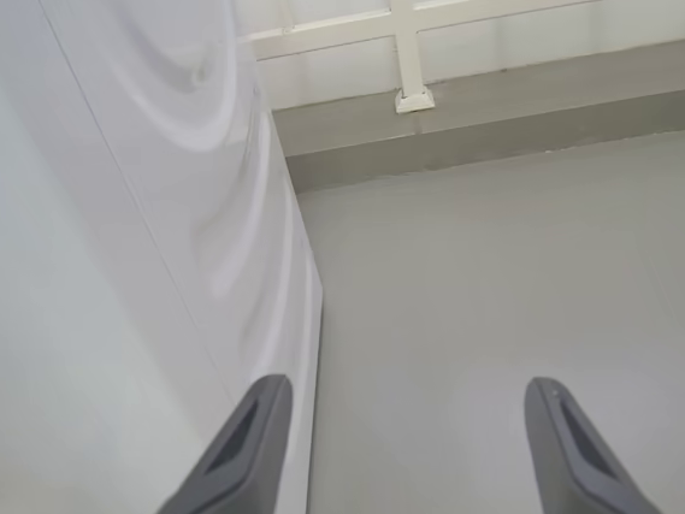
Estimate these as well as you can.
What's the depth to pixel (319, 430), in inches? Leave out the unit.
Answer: 26.3
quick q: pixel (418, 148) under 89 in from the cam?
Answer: yes
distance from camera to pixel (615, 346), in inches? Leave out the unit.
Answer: 26.4
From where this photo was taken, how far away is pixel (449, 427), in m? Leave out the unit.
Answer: 0.624
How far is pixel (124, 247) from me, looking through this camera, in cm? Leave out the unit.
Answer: 32.2
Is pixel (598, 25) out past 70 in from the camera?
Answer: no
